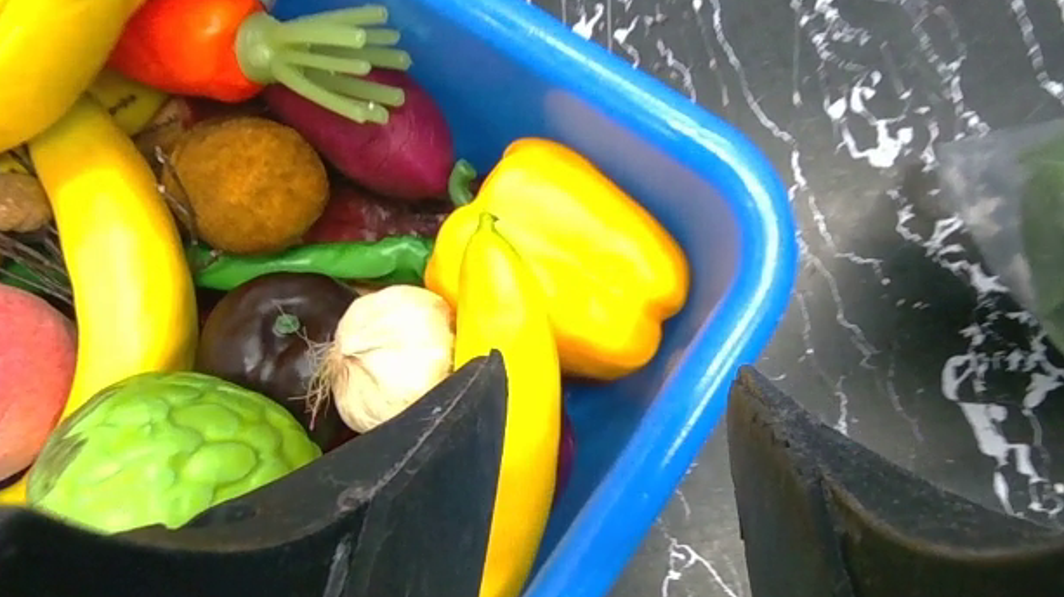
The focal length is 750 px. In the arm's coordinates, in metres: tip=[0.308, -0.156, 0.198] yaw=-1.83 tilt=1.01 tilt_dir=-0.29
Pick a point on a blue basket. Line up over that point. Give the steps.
Blue basket: at (521, 80)
Spot straight below the gripper: (605, 380)
Gap right in the image ~ -0.027 m
Gap up in the image ~ 0.092 m
Image right, in the arm's axes = (cos(yaw), sin(yaw)) = (cos(-1.83), sin(-1.83)) = (-0.256, -0.967)
Image up, in the arm's axes = (-sin(yaw), cos(yaw)) = (0.967, -0.256)
Move = gap right * image right + gap up * image up = -0.027 * (-0.256, -0.967) + 0.092 * (0.967, -0.256) = (0.096, 0.003) m
New position = tip + move = (0.308, -0.156) + (0.096, 0.003) = (0.404, -0.153) m
Distance to move = sqrt(0.096**2 + 0.003**2) = 0.096 m
Lined up already (within 0.02 m)? 0.096 >= 0.02, so no
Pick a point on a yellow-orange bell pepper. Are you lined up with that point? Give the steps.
Yellow-orange bell pepper: at (597, 250)
Spot straight below the gripper: (605, 380)
Gap right in the image ~ -0.003 m
Gap up in the image ~ 0.042 m
Image right, in the arm's axes = (cos(yaw), sin(yaw)) = (cos(-1.83), sin(-1.83)) = (-0.256, -0.967)
Image up, in the arm's axes = (-sin(yaw), cos(yaw)) = (0.967, -0.256)
Move = gap right * image right + gap up * image up = -0.003 * (-0.256, -0.967) + 0.042 * (0.967, -0.256) = (0.041, -0.008) m
New position = tip + move = (0.308, -0.156) + (0.041, -0.008) = (0.349, -0.164) m
Distance to move = sqrt(0.041**2 + (-0.008)**2) = 0.042 m
Lined up (within 0.02 m)? 0.042 >= 0.02, so no
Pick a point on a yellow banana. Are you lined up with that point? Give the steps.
Yellow banana: at (113, 216)
Spot straight below the gripper: (605, 380)
Gap right in the image ~ -0.163 m
Gap up in the image ~ 0.054 m
Image right, in the arm's axes = (cos(yaw), sin(yaw)) = (cos(-1.83), sin(-1.83)) = (-0.256, -0.967)
Image up, in the arm's axes = (-sin(yaw), cos(yaw)) = (0.967, -0.256)
Move = gap right * image right + gap up * image up = -0.163 * (-0.256, -0.967) + 0.054 * (0.967, -0.256) = (0.094, 0.144) m
New position = tip + move = (0.308, -0.156) + (0.094, 0.144) = (0.402, -0.012) m
Distance to move = sqrt(0.094**2 + 0.144**2) = 0.172 m
Lined up (within 0.02 m)? 0.172 >= 0.02, so no
